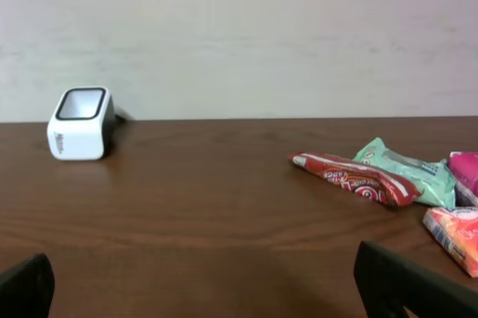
Along where the gripper points, the separation between its tips and the red wrapper at [352, 178] is 27.2 centimetres.
The separation between the fingertips and the scanner at [80, 122] measures 41.2 centimetres.
The TCP must translate sideways to align with the red wrapper at [352, 178], by 19.8 centimetres to the right.
